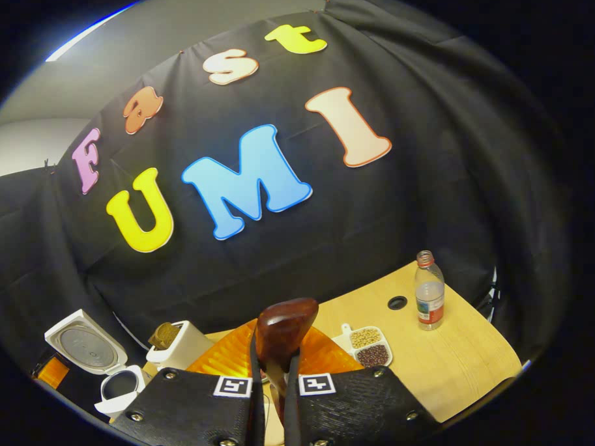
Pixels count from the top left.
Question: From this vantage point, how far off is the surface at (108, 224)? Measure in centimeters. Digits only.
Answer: 67.9

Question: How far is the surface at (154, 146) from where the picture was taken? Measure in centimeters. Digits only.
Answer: 66.1

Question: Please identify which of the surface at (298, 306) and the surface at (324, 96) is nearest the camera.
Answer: surface at (298, 306)

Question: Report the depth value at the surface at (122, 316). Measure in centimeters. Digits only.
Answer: 74.1

